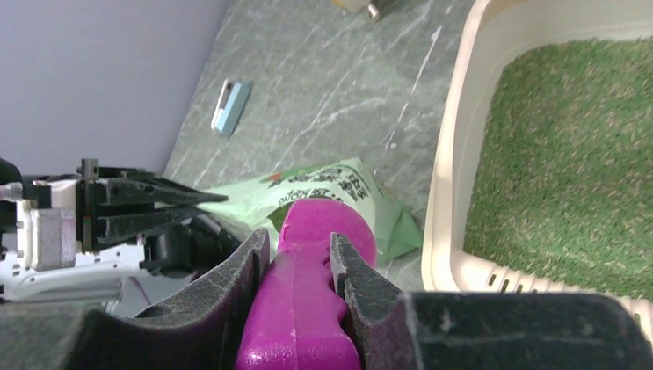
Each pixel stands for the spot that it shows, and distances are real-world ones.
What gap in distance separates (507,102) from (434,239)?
199mm

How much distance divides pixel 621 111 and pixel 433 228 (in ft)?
0.746

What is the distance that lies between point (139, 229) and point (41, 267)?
88 mm

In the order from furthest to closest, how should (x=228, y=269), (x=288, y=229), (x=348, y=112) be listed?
(x=348, y=112)
(x=288, y=229)
(x=228, y=269)

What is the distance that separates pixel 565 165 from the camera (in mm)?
408

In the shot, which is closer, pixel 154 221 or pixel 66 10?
pixel 154 221

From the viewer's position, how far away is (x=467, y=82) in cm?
35.9

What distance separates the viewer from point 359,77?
597 mm

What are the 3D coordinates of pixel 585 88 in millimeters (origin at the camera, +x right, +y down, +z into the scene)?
(279, -104, 414)

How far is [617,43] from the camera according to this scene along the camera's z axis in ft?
1.336

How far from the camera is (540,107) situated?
1.422 feet

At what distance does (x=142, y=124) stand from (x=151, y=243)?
0.335 meters

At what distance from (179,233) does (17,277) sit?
224mm

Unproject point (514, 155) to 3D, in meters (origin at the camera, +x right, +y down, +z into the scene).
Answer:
(0.216, -0.034, 0.441)

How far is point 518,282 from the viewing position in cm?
35.5

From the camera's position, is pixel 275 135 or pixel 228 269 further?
pixel 275 135

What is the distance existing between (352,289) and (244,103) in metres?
0.698

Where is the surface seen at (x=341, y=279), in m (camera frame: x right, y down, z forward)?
(0.004, 0.024, 0.096)

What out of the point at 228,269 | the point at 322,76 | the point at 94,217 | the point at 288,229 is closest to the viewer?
the point at 228,269

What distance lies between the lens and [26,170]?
2.207 feet

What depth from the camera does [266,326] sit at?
0.082 m

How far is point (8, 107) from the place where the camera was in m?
0.622
